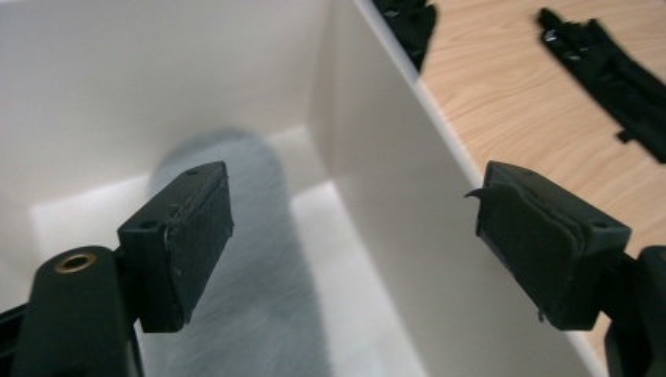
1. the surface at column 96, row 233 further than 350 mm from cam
No.
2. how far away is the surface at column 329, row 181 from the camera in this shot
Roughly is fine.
In this image, the depth of the surface at column 329, row 181 is roughly 272 mm.
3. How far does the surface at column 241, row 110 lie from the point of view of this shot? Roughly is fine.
The distance between the lens and the surface at column 241, row 110 is 243 mm.
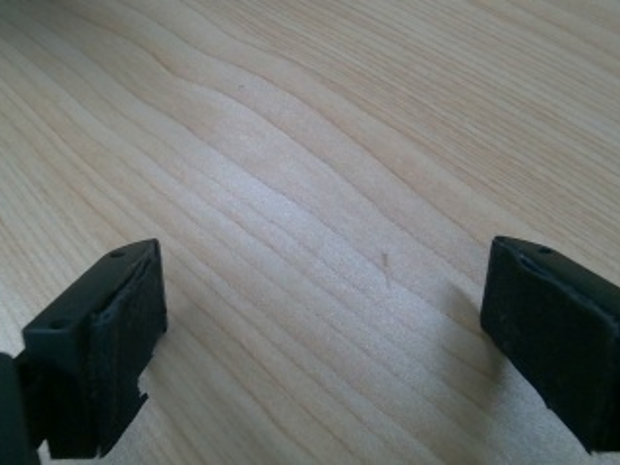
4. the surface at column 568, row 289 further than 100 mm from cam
No.
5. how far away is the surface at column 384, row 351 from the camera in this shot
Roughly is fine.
In this image, the depth of the surface at column 384, row 351 is roughly 100 mm.
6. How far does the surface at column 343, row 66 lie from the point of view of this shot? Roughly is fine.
The distance between the lens and the surface at column 343, row 66 is 148 mm.
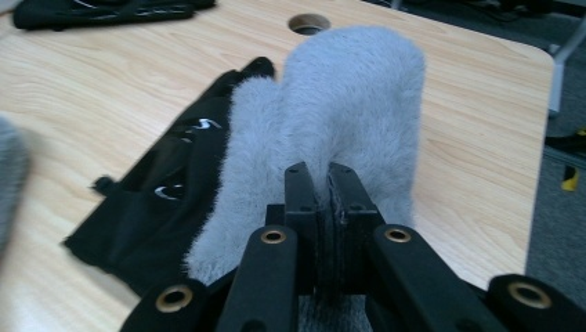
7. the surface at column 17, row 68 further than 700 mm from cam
No.
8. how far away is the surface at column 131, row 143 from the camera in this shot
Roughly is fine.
In this image, the depth of the surface at column 131, row 143 is roughly 240 mm.
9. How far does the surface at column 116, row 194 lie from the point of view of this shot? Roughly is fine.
The distance between the lens and the surface at column 116, row 194 is 202 mm.
